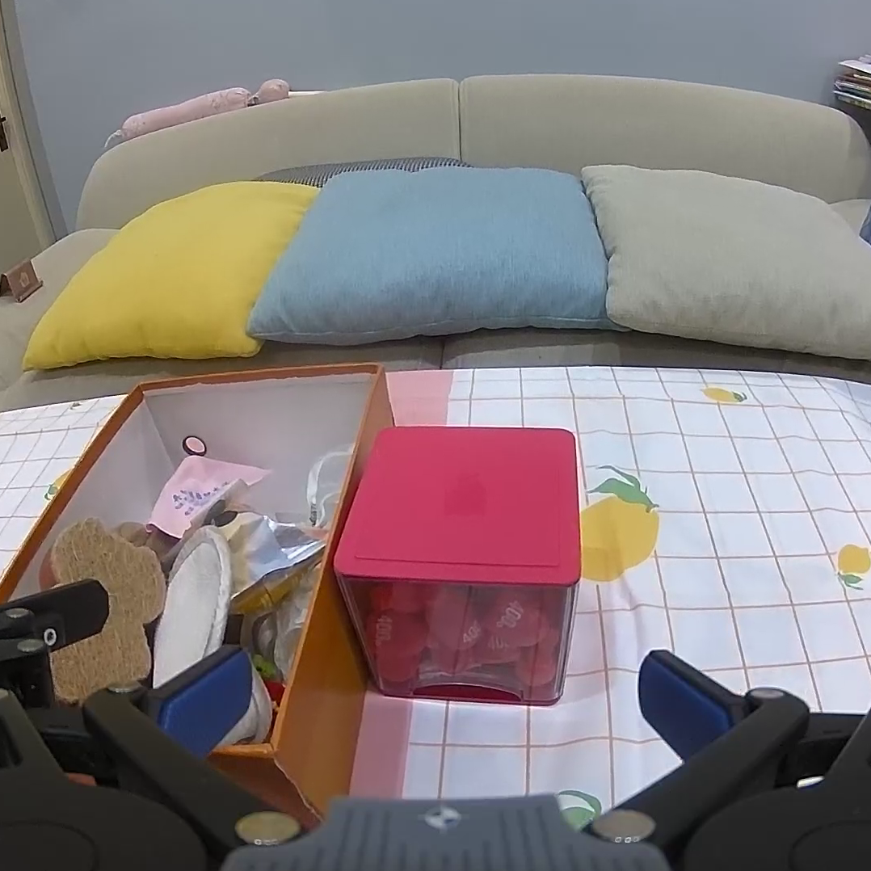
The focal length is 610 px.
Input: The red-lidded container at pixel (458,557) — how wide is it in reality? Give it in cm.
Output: 11.7 centimeters.
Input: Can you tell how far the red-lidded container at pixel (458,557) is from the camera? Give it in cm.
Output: 28.6 centimeters.
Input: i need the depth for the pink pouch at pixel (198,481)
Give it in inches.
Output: 17.1 inches.
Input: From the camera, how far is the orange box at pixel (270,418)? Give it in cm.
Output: 46.4 centimeters.
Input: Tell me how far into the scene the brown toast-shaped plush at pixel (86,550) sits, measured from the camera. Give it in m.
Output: 0.302 meters.
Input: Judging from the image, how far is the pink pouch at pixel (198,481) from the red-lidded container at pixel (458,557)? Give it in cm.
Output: 25.0 centimeters.
